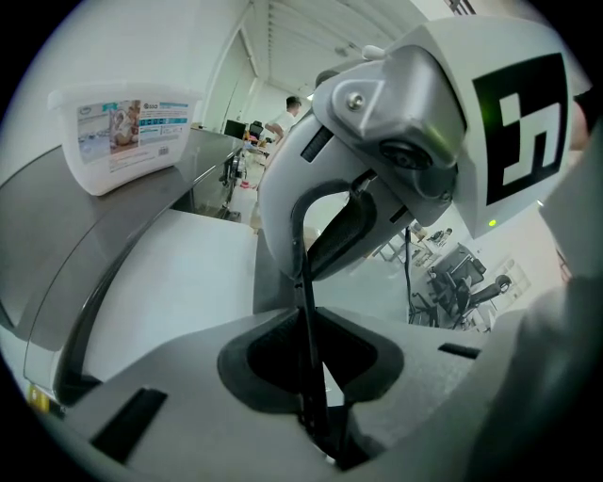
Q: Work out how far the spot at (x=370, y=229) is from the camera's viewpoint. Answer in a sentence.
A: Along the camera's viewing axis, the spot at (x=370, y=229) is 10.4 cm out.
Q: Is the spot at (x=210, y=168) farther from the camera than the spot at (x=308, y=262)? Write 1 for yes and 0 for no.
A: 1
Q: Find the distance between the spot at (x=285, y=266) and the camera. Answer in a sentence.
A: The estimated depth of the spot at (x=285, y=266) from the camera is 12.0 cm.
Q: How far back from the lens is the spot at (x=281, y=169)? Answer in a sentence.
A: The camera sees the spot at (x=281, y=169) at a depth of 7.5 cm.
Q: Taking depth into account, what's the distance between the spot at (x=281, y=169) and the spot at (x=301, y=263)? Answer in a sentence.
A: As the crow flies, the spot at (x=281, y=169) to the spot at (x=301, y=263) is 7.5 cm.
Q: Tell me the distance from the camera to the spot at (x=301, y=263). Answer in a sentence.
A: Relative to the camera, the spot at (x=301, y=263) sits at a depth of 11.9 cm.
